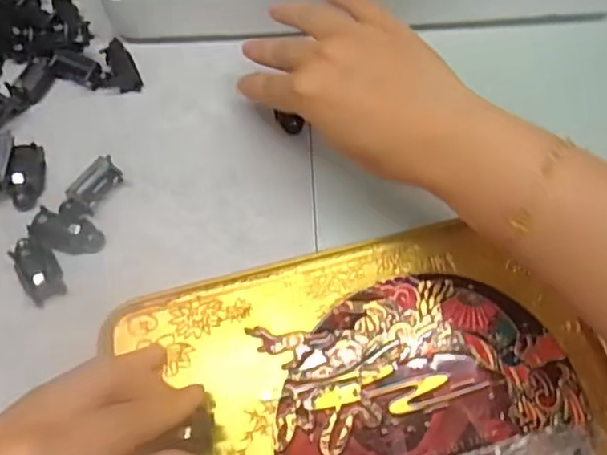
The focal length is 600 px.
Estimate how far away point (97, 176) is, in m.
0.318
